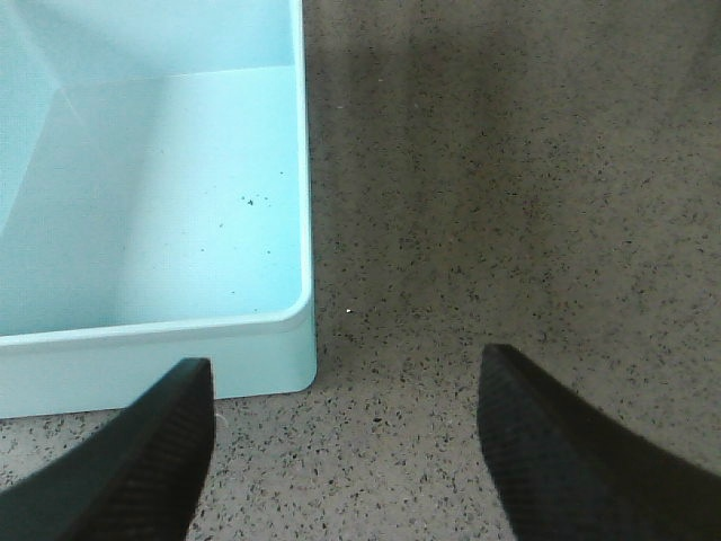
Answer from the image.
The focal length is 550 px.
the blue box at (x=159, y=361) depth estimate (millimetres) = 252
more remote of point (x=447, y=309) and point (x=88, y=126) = point (x=88, y=126)
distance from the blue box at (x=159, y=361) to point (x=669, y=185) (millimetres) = 349
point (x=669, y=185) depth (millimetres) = 389
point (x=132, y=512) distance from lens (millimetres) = 73
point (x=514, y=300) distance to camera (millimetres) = 343
